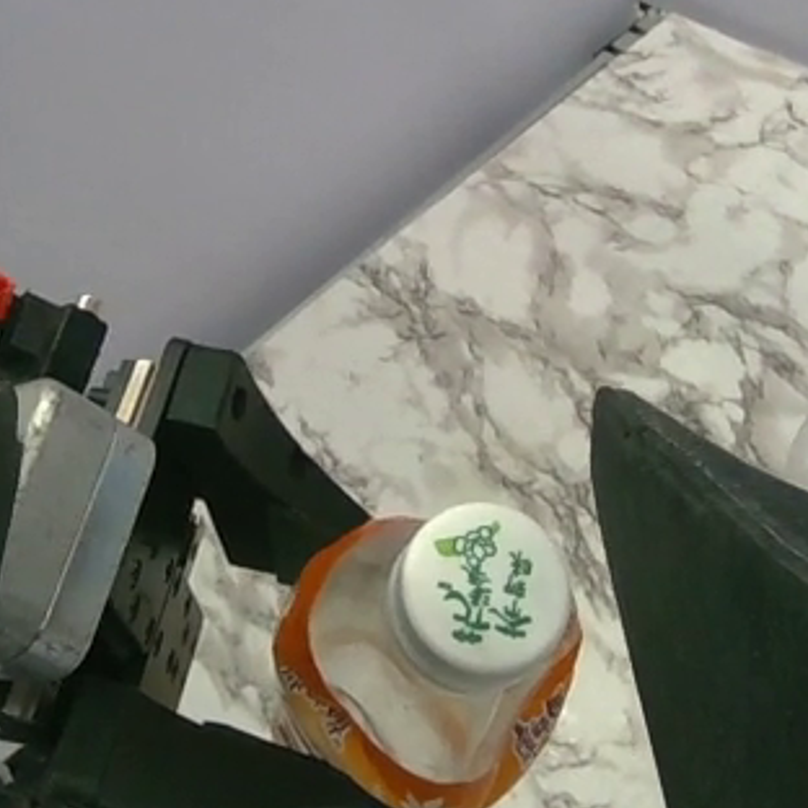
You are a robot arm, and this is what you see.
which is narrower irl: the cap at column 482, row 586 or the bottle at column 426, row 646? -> cap
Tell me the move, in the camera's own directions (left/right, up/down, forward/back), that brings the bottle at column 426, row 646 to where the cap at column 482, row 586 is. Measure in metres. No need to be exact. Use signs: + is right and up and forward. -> 0.01, 0.01, 0.00
